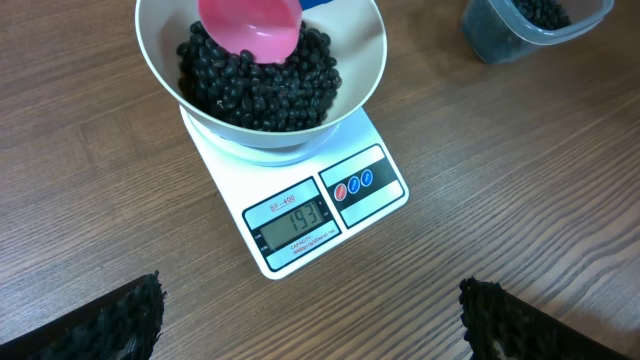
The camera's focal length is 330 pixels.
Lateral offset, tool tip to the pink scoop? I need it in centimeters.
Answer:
4.9 left
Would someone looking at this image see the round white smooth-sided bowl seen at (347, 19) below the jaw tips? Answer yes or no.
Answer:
no
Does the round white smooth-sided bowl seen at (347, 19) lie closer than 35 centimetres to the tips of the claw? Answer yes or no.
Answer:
yes
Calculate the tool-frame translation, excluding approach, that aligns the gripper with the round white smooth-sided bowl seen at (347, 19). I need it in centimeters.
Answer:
2.2 right and 7.4 up
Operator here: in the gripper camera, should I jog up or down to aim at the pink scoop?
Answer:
up
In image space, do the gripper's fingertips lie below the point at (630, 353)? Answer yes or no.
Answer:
no
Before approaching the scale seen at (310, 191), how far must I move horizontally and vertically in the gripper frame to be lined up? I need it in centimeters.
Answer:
0.9 left and 5.8 down
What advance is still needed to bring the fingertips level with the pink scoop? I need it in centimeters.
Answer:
19.6
